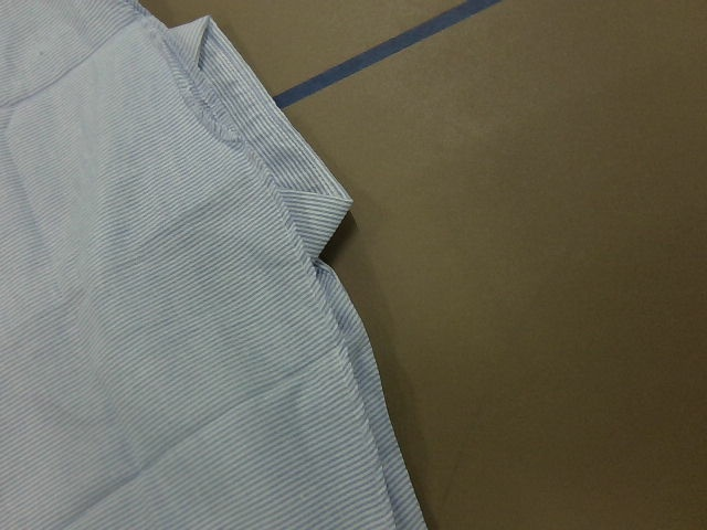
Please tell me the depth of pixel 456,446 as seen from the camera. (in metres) 0.245 metres.
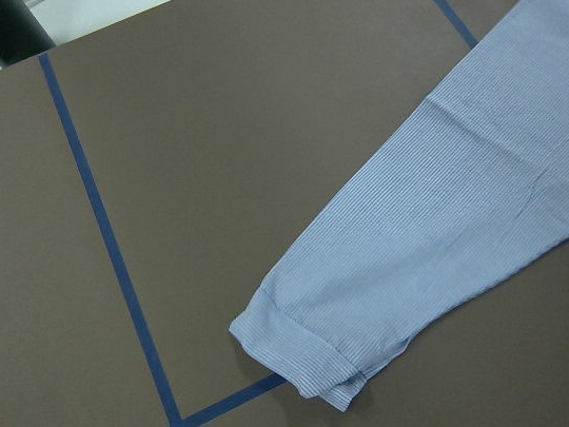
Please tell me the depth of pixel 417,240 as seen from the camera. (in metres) 0.423 metres.
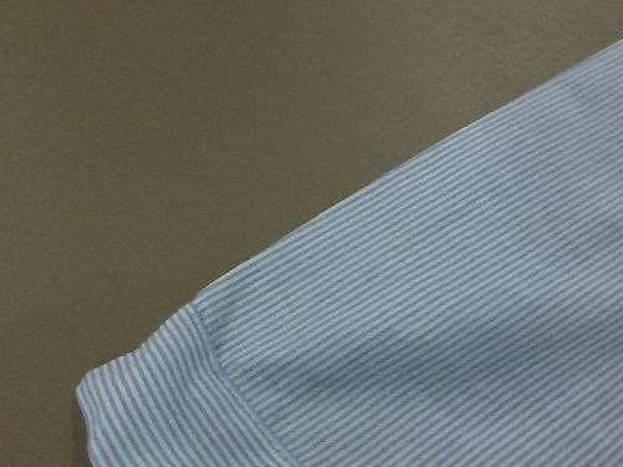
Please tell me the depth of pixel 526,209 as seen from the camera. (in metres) 0.210 metres.
